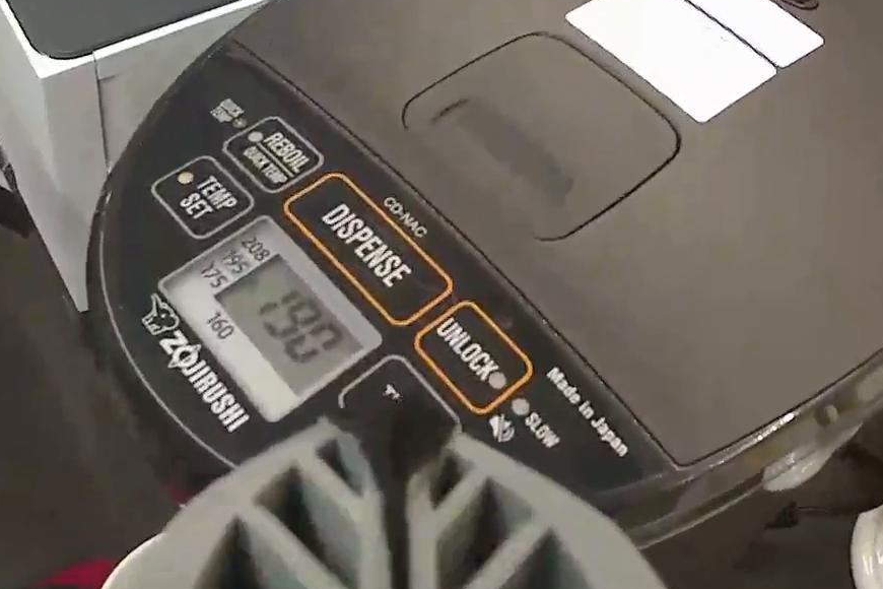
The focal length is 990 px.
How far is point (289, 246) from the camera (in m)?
0.231
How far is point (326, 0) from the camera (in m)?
0.294
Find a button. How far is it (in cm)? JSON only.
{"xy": [353, 233], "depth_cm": 23.3}
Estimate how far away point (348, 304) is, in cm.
22.1
